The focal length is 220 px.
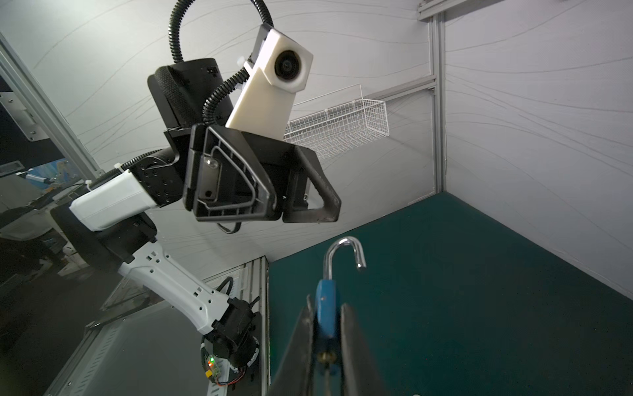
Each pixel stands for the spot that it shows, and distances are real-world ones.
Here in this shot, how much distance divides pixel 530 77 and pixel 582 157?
18.7 cm

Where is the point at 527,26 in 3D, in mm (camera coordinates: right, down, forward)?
(412, -321, 462)

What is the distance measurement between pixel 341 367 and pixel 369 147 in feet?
2.439

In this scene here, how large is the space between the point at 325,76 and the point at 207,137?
574 millimetres

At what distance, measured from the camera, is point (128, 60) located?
527 millimetres

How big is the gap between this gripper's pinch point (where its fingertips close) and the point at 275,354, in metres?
0.532

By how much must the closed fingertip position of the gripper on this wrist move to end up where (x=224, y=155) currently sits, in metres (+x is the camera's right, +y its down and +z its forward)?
(-0.073, -0.074, 0.063)

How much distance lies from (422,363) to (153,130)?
2.660 feet

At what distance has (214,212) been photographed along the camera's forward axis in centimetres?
15.9

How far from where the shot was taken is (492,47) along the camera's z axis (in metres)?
0.544

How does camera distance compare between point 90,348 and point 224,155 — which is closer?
point 224,155

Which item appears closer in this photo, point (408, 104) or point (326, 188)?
point (326, 188)

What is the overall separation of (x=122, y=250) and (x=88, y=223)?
0.205 feet

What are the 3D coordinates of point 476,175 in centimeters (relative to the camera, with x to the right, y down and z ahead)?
(47.7, -4.9, 72.2)

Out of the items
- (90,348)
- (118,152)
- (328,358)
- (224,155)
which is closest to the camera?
(328,358)

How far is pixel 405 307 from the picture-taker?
1.733 feet

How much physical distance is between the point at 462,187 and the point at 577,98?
0.412m

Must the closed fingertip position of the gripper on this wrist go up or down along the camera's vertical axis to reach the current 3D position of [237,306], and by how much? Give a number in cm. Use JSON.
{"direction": "down", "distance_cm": 18.0}

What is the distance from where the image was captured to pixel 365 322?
0.523 m

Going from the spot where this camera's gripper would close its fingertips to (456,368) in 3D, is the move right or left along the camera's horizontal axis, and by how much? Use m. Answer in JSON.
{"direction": "right", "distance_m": 0.235}

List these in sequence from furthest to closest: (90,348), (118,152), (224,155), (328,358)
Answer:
(90,348) → (118,152) → (224,155) → (328,358)

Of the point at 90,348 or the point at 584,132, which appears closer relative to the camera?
the point at 584,132

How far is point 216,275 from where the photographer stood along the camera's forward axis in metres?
0.797

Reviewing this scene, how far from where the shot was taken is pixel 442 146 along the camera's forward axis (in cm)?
81.6

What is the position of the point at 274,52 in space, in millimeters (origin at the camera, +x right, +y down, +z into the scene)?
(-39, -94, 161)

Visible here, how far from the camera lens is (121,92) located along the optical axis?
1.788 ft

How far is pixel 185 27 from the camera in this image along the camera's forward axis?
534 mm
